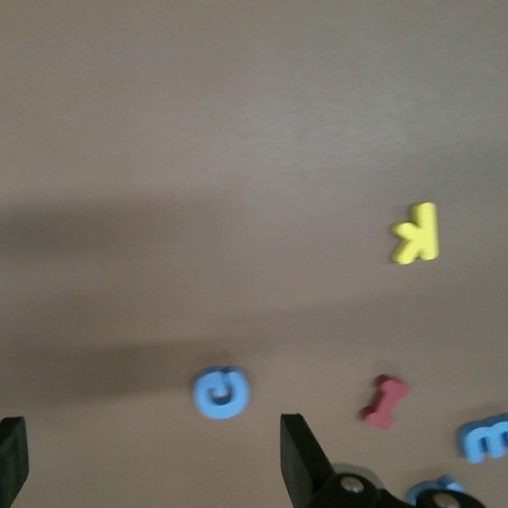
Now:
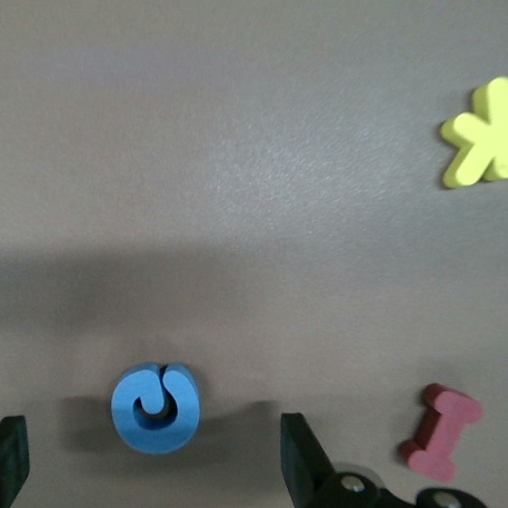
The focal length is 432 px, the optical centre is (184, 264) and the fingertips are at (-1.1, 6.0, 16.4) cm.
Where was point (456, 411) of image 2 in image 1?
[395, 390]
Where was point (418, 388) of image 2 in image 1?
[372, 377]
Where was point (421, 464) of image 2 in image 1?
[373, 420]
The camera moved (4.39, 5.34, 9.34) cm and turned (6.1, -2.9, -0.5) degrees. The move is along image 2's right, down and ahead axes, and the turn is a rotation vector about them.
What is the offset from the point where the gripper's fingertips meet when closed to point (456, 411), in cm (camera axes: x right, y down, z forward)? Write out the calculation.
Match in image 1: (395, 390)
Lens distortion: small
With the camera's turn undone = (395, 390) rotated by (-6.1, 2.9, 0.5) degrees = (430, 448)
Shift in y = 448 − 411 = 37 px
Pixels from centre = 448 − 264 = 184 px
Depth = (focal length × move down − pixels from centre × move ahead) ÷ shift = (432 × 5.34 − 184 × 9.34) ÷ 37 = (2306.88 − 1718.56) ÷ 37 = 588.32 ÷ 37 = 15.9 cm
Right of the camera ≈ 10.2 cm
Down from the camera ≈ 5.5 cm
From the fingertips = (right, down, depth) − fingertips = (10.2, 5.5, 15.9) − (-1.1, 6.0, 16.4) = (11.3, -0.5, -0.5) cm
Between the fingers? no
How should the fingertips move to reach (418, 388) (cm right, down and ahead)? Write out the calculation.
Match in image 1: (372, 377)
Lens distortion: small
With the camera's turn undone = (372, 377) rotated by (-6.1, 2.9, 0.5) degrees = (405, 433)
Shift in y = 433 − 388 = 45 px
Pixels from centre = 433 − 264 = 169 px
Depth = (focal length × move down − pixels from centre × move ahead) ÷ shift = (432 × 5.34 − 169 × 9.34) ÷ 45 = (2306.88 − 1578.46) ÷ 45 = 728.42 ÷ 45 = 16.2 cm
Right of the camera = (x − centre x) × depth ÷ focal length = (418 − 184) × 16.2 ÷ 432 = 8.8 cm
Down from the camera = (y − centre y) × depth ÷ focal length = (388 − 264) × 16.2 ÷ 432 = 4.6 cm
From the fingertips = (right, down, depth) − fingertips = (8.8, 4.6, 16.2) − (-1.1, 6.0, 16.4) = (9.9, -1.4, -0.2) cm
Between the fingers? no
